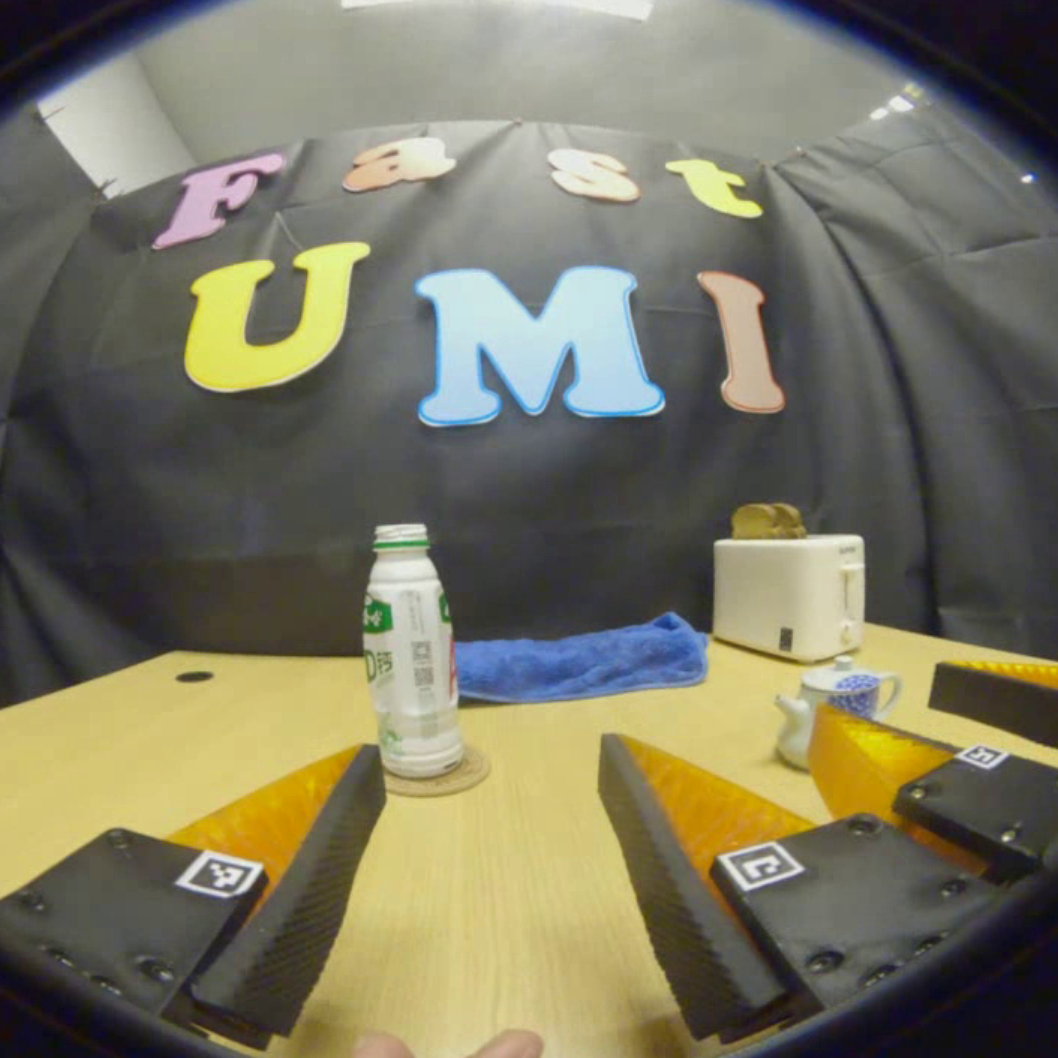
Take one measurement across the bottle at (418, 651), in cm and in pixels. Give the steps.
True size ~ 6.4 cm
Opposite edges: (365, 658), (453, 647)
Size in the image = sqrt((453 - 365)**2 + (658 - 647)**2) = 89 px
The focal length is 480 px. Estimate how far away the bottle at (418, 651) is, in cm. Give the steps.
Depth = focal length * true size / size in the image = 480 * 6.4 / 89 = 34.5 cm
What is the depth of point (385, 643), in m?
0.325
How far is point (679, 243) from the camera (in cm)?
72.3
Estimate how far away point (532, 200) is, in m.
0.726
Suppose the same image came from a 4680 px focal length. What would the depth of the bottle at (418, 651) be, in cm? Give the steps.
Depth = focal length * true size / size in the image = 4680 * 6.4 / 89 = 336.5 cm
